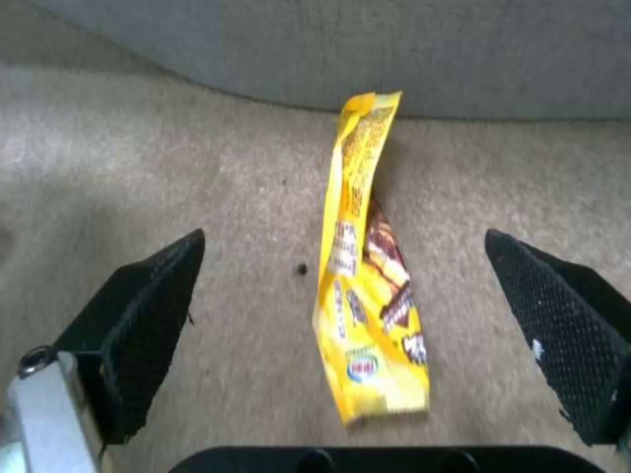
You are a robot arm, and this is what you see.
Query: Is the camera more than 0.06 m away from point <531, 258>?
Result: Yep
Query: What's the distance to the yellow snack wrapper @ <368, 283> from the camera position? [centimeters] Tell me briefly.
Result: The yellow snack wrapper @ <368, 283> sits 24.6 cm from the camera.
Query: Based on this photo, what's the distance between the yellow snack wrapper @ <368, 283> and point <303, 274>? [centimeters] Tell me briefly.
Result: The yellow snack wrapper @ <368, 283> and point <303, 274> are 5.5 cm apart.
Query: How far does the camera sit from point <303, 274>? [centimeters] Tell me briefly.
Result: The camera sees point <303, 274> at a depth of 26.8 cm.
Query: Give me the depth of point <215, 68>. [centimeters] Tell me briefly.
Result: Along the camera's viewing axis, point <215, 68> is 31.5 cm out.
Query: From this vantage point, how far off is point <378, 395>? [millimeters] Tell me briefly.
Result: From the lens, point <378, 395> is about 210 mm away.
